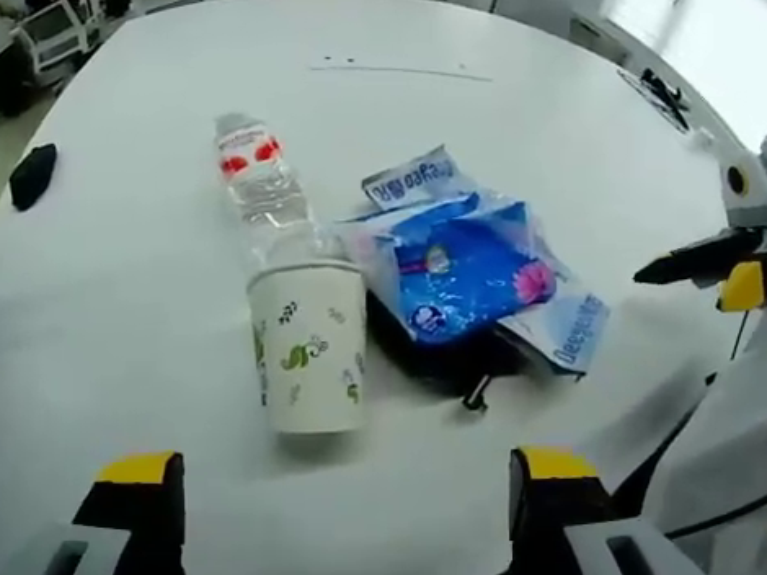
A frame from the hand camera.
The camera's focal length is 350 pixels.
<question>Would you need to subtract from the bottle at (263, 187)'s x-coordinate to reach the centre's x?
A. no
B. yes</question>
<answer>A. no</answer>
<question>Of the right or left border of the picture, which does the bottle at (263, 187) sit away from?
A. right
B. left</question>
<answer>A. right</answer>
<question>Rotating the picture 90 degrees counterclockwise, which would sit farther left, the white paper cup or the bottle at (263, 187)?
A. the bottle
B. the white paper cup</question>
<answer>A. the bottle</answer>
